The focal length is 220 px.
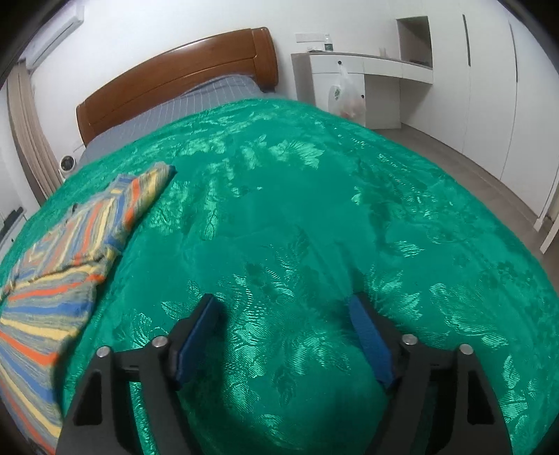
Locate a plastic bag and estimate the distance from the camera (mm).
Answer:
(346,98), 1154 mm

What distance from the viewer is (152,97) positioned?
1.149 metres

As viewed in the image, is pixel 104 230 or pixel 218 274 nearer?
pixel 218 274

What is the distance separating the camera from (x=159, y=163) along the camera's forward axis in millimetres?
256

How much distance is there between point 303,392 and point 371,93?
7.386 feet

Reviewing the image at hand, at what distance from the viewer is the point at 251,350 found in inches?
3.39

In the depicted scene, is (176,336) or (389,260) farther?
(389,260)

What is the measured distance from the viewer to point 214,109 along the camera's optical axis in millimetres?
669

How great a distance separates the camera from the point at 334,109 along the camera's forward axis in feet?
3.955

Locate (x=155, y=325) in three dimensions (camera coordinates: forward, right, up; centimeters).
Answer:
(9.8, -7.0, -4.7)

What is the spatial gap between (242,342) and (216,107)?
85.8cm

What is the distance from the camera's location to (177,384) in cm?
5.6

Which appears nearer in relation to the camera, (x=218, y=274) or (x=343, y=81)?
(x=218, y=274)

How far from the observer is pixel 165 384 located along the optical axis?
0.158ft

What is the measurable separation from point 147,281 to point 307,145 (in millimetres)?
196

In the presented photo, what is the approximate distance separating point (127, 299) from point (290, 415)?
11.8 cm

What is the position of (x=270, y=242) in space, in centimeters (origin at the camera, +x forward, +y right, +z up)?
(12.9, -0.6, -0.2)

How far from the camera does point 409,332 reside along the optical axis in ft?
0.257
